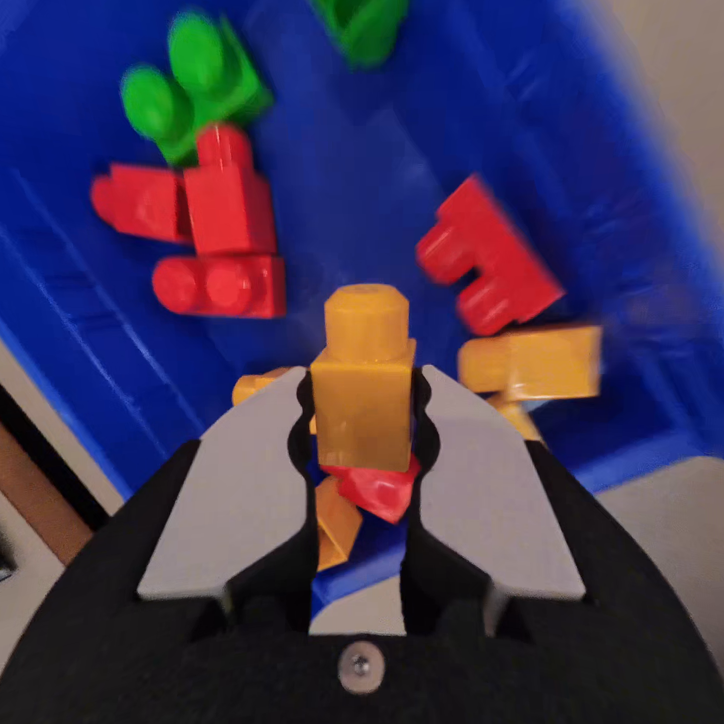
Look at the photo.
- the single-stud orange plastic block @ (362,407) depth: 120 millimetres
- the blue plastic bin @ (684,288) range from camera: 106 millimetres
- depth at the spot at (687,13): 169 millimetres
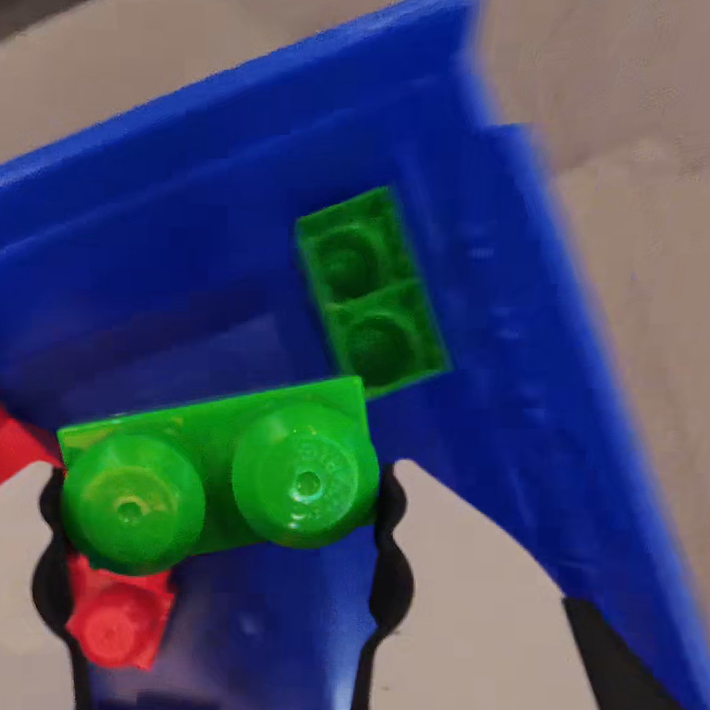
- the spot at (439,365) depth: 229 millimetres
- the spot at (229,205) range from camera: 209 millimetres
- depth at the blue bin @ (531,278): 179 millimetres
